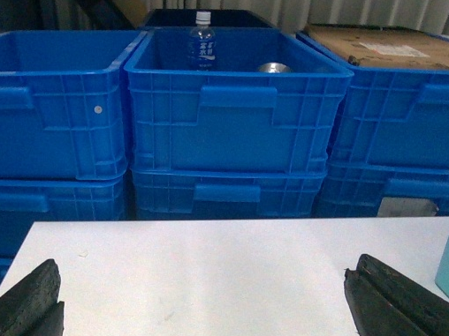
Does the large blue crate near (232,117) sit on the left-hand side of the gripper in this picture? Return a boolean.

False

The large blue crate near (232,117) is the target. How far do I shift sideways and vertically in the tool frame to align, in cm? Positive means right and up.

(7.5, -11.1)

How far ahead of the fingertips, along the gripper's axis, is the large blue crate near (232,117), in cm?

41.6

